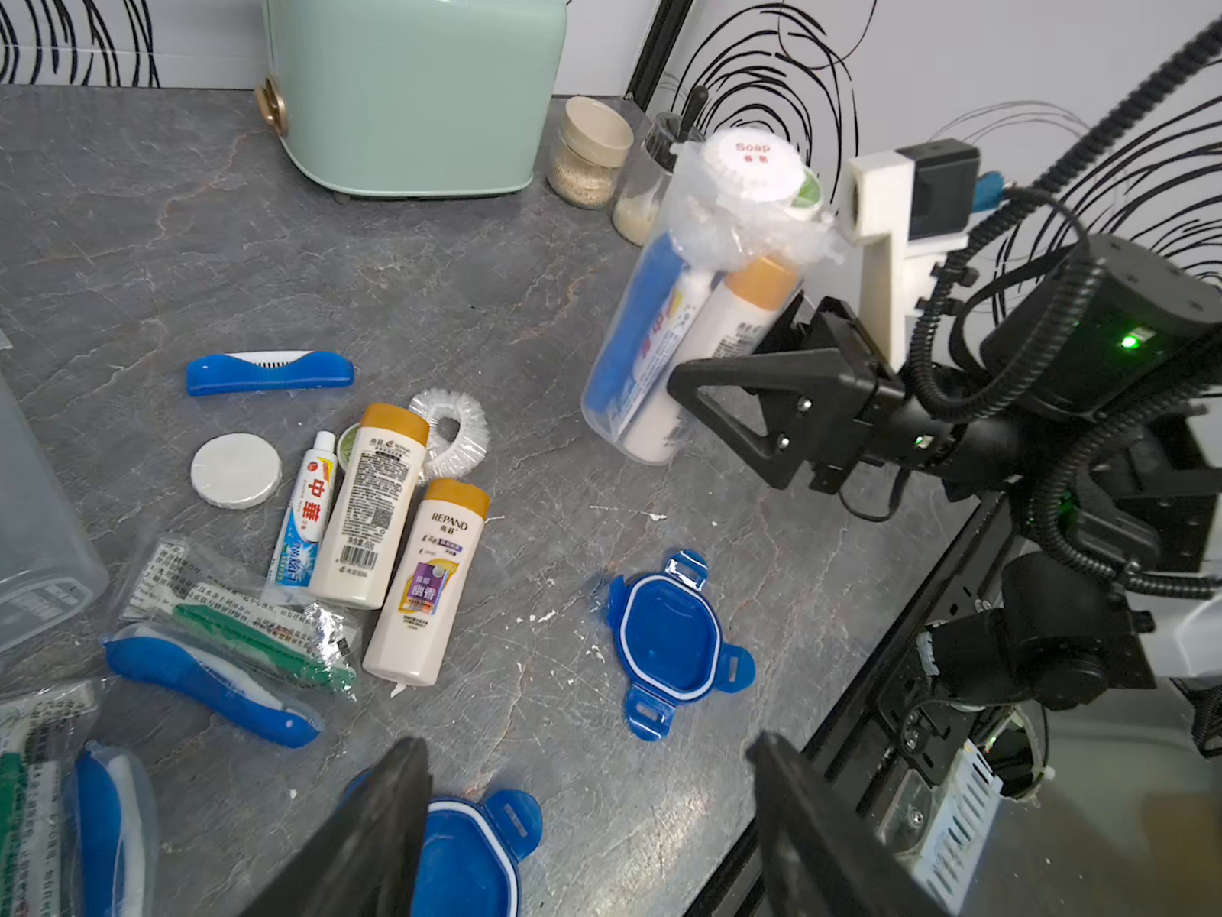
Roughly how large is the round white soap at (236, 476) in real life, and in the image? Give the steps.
Physical span ≈ 4.7 cm
Edges: (236, 432), (236, 510)
Span in pixels = 510 - 432 = 78 px
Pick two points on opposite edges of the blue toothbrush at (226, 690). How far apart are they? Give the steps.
Physical span ≈ 10.8 cm
Edges: (108, 639), (319, 731)
Span in pixels = sqrt((319 - 108)^2 + (731 - 639)^2) = 230 px
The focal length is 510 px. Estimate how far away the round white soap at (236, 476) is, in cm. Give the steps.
Depth = focal length * physical span / span in pixels = 510 * 4.7 / 78 = 30.7 cm
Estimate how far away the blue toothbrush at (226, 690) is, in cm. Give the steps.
Depth = focal length * physical span / span in pixels = 510 * 10.8 / 230 = 23.9 cm
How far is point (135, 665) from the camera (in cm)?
24.4
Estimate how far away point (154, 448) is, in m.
0.30
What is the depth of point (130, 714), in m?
0.24
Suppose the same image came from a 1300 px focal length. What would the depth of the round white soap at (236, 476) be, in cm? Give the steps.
Depth = focal length * physical span / span in pixels = 1300 * 4.7 / 78 = 78.3 cm
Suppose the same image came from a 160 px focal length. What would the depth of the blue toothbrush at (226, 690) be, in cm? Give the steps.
Depth = focal length * physical span / span in pixels = 160 * 10.8 / 230 = 7.5 cm
